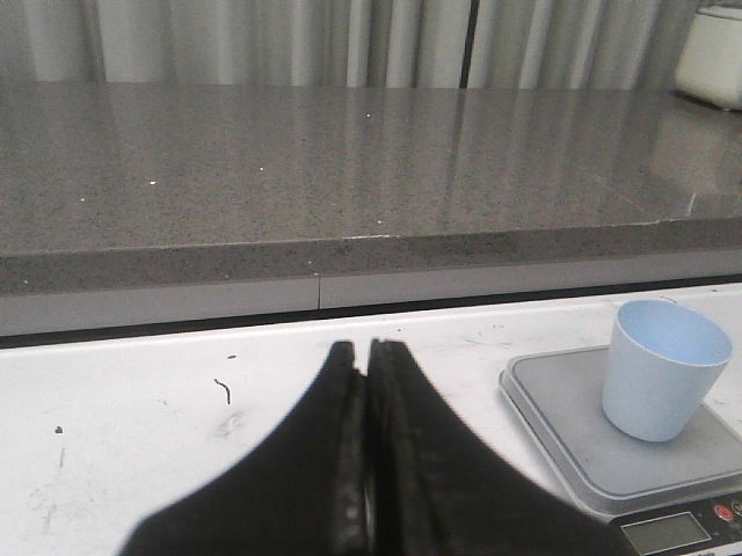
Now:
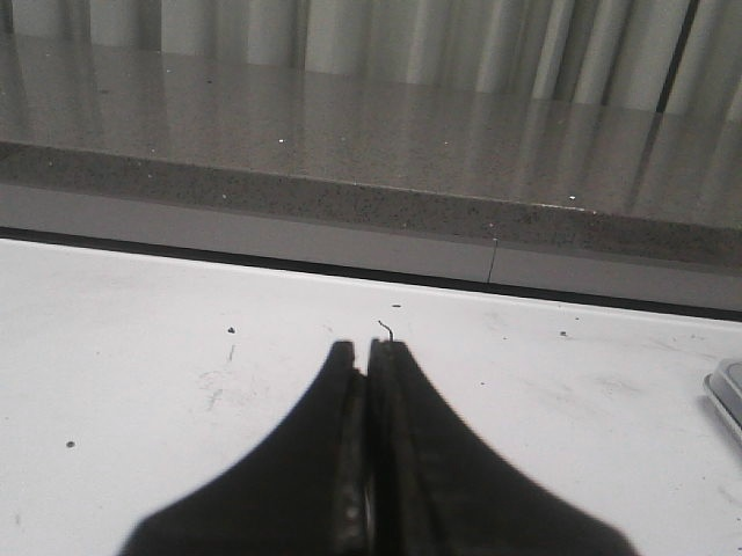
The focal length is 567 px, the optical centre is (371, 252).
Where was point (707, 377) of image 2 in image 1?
[501, 374]
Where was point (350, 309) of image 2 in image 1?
[185, 372]
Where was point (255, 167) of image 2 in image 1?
[55, 246]
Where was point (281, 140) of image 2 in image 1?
[82, 199]
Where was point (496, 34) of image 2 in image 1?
[302, 26]
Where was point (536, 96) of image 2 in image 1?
[350, 86]
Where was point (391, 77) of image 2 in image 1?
[204, 77]
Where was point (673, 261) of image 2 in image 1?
[470, 264]
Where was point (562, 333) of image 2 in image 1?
hidden
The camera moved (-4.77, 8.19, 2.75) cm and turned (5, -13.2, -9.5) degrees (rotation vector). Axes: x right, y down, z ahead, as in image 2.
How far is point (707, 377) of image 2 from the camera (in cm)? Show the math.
Match in image 1: (501, 374)
Lens distortion: small
Corrected for the turn = (501, 374) rotated by (-5, 13.2, 9.5) degrees = (624, 473)
Shift in y = 473 - 377 = 96 px
Pixels from centre = 473 - 252 = 221 px
Depth = (focal length × move down - pixels from centre × move ahead) / shift = (567 × 8.19 - 221 × 2.75) / 96 = (4643.73 - 607.75) / 96 = 4035.98 / 96 = 42.0 cm
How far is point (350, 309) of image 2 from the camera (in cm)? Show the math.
Match in image 1: (185, 372)
Lens distortion: small
Corrected for the turn = (185, 372) rotated by (-5, 13.2, 9.5) degrees = (299, 396)
Shift in y = 396 - 309 = 87 px
Pixels from centre = 396 - 252 = 144 px
Depth = (focal length × move down - pixels from centre × move ahead) / shift = (567 × 8.19 - 144 × 2.75) / 87 = (4643.73 - 396) / 87 = 4247.73 / 87 = 48.8 cm
